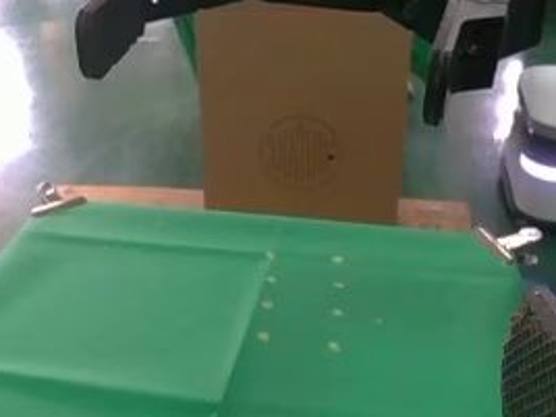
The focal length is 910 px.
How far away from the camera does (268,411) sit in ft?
2.701

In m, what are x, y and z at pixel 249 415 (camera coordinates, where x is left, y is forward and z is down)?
(0.027, 0.817, 0.190)

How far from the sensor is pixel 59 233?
1055 mm

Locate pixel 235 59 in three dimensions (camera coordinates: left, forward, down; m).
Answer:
(0.085, 1.712, -0.276)

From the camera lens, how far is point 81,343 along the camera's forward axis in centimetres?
88.4

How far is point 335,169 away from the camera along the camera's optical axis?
182.8 centimetres

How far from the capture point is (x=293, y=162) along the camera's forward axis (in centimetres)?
182.2

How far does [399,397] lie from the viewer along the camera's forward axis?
2.806ft

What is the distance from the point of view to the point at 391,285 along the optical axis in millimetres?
1026

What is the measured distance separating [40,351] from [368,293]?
14.27 inches

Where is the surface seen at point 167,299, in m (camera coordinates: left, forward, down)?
(0.121, 0.962, 0.099)

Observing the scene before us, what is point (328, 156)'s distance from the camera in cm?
181.3

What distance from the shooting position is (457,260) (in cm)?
108.2
